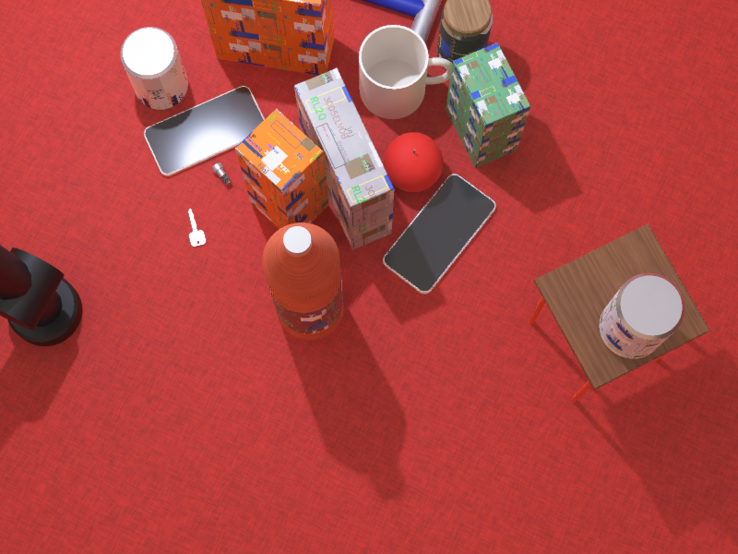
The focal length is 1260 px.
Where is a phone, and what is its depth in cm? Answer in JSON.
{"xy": [203, 130], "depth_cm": 171.0}
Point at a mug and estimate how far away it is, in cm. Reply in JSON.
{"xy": [396, 67], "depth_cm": 173.9}
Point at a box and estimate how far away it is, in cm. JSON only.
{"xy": [283, 172], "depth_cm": 148.7}
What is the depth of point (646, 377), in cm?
163.1
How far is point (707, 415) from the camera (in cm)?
161.8
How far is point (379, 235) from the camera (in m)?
1.667
